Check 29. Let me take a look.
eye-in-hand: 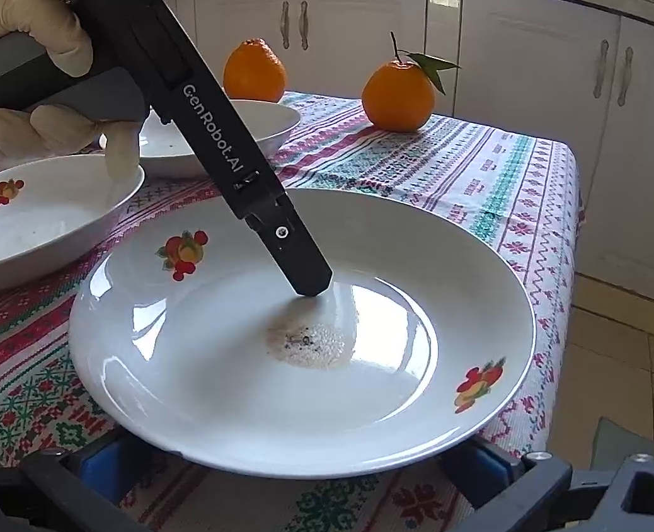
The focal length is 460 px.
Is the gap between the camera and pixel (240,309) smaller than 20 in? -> yes
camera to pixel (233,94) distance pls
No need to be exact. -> approximately 22 in
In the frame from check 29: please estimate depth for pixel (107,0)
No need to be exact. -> approximately 5 in
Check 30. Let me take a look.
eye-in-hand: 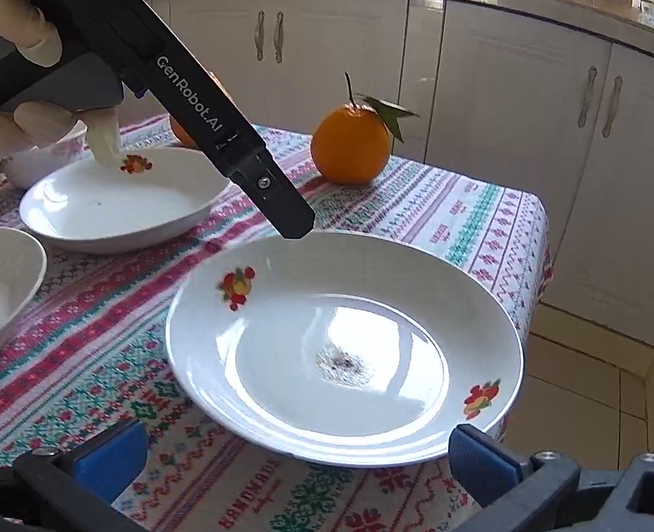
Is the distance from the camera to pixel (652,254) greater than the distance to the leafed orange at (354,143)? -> yes
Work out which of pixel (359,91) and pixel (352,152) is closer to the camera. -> pixel (352,152)
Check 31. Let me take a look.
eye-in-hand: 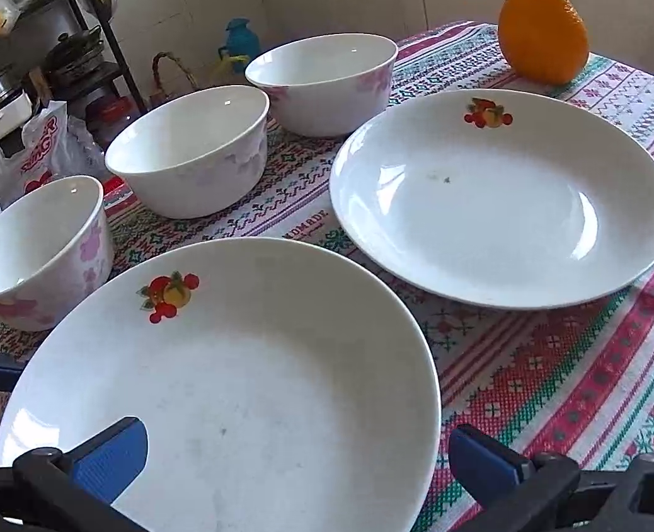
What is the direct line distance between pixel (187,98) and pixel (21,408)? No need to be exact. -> approximately 10 in
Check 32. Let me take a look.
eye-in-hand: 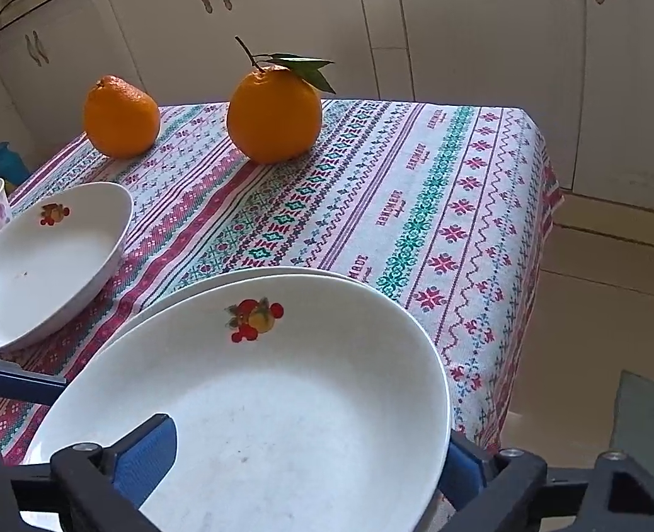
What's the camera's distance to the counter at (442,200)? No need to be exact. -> approximately 12 in
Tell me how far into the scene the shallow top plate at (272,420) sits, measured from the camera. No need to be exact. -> approximately 7 in
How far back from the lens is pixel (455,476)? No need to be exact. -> approximately 4 in
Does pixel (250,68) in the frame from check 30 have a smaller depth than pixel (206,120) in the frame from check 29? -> no
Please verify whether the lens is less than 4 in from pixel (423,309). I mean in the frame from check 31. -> no
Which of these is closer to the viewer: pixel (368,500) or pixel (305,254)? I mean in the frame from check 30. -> pixel (368,500)
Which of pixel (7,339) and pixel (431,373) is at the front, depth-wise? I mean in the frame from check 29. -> pixel (431,373)
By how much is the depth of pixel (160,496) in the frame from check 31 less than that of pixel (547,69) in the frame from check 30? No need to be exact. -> 29 in
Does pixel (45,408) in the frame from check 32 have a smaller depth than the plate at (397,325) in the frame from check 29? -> no
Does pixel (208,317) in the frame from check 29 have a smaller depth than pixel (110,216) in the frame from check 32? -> yes
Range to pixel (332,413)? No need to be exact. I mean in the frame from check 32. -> approximately 6 in
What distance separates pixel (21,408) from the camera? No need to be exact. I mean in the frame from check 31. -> approximately 7 in
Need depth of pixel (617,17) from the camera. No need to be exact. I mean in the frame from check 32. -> approximately 27 in
